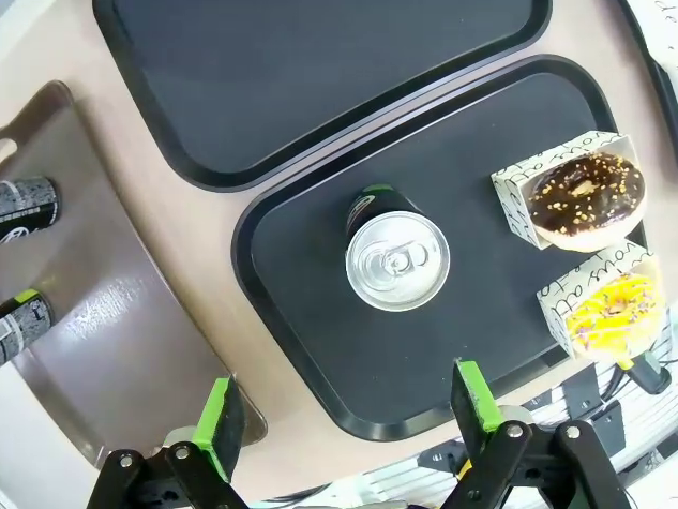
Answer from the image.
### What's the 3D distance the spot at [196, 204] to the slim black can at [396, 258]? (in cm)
around 19 centimeters

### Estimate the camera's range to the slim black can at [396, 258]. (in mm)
around 189 millimeters

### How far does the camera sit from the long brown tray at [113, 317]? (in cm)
around 33 centimeters

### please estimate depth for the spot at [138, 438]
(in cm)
around 38 centimeters

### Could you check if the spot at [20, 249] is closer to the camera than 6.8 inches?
no

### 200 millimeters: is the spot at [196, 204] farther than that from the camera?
yes

